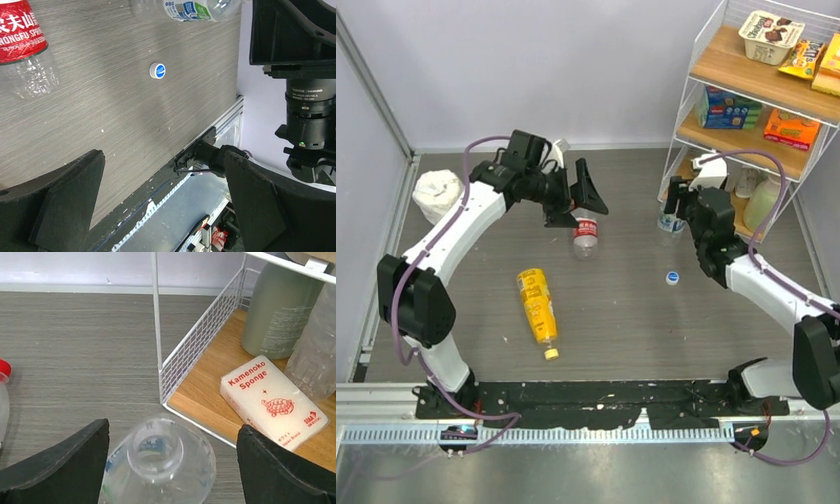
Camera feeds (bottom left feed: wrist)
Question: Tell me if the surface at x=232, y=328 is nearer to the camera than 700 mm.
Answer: yep

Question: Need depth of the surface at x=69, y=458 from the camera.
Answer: 96 mm

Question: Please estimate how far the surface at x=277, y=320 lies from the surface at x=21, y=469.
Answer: 313 mm

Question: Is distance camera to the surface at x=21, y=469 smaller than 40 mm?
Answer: nope

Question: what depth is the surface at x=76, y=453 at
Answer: 103 mm

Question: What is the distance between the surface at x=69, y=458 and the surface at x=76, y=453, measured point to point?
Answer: 6 mm

